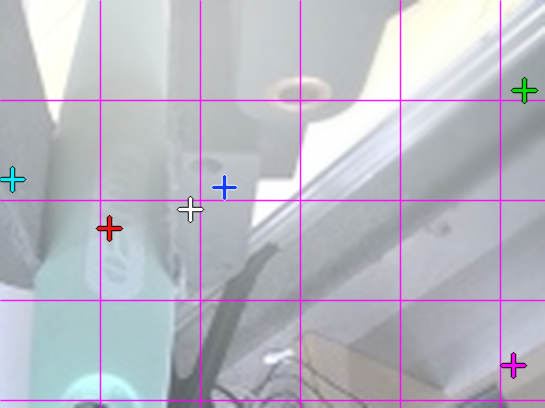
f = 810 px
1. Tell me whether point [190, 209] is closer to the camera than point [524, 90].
Yes.
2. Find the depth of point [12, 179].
9 cm.
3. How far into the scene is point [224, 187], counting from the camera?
8 cm.
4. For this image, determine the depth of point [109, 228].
10 cm.
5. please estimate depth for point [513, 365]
153 cm.
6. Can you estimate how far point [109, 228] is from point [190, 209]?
2 cm.
